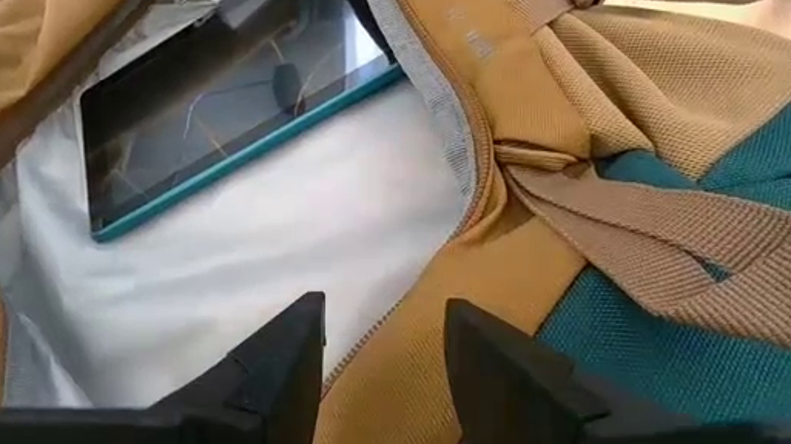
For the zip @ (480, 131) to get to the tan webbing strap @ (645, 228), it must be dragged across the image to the right.
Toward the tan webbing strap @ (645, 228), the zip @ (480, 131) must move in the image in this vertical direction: down.
